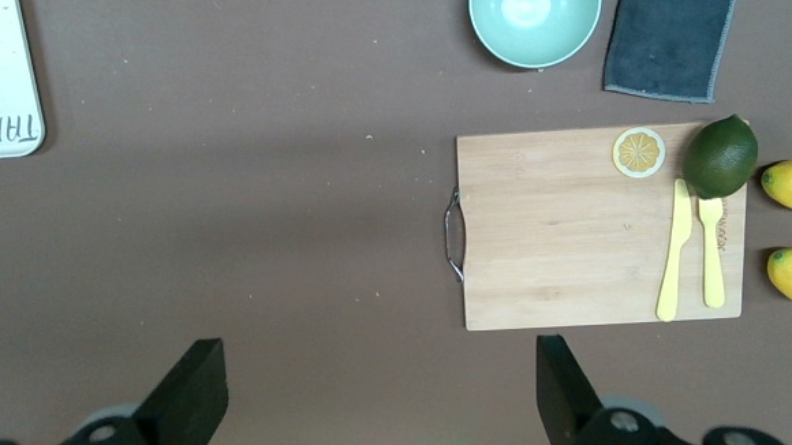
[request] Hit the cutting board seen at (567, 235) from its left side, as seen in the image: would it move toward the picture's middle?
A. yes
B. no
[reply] B
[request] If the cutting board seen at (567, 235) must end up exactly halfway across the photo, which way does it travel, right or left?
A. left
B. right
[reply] A
